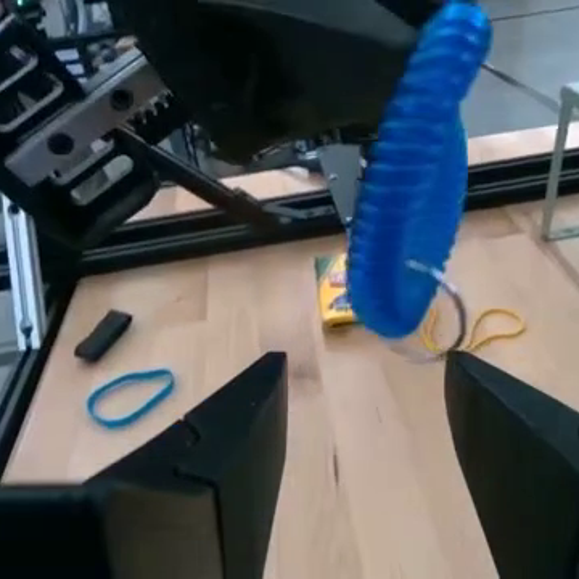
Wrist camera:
EE-frame vertical error the blue coil @ (410, 177) (centimetres; positive means up)	4.2
the blue coil @ (410, 177) sideways correction (centimetres; positive means right)	0.4
